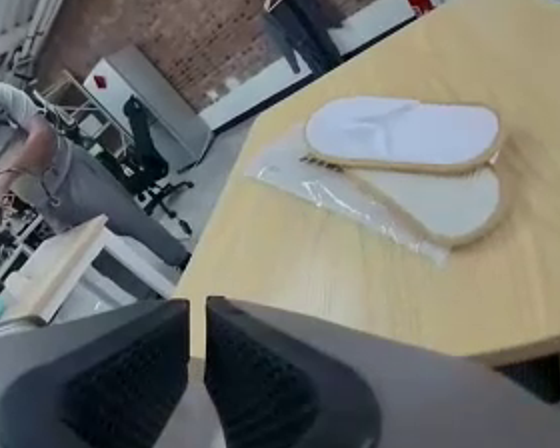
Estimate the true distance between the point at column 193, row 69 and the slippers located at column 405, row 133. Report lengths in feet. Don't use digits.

Ten feet

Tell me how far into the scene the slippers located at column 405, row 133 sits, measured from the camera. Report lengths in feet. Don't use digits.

One foot

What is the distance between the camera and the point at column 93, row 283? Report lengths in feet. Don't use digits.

Six feet

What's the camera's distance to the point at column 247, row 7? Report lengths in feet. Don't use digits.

Seven feet

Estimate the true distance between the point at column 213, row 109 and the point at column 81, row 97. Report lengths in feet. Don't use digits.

Seven feet

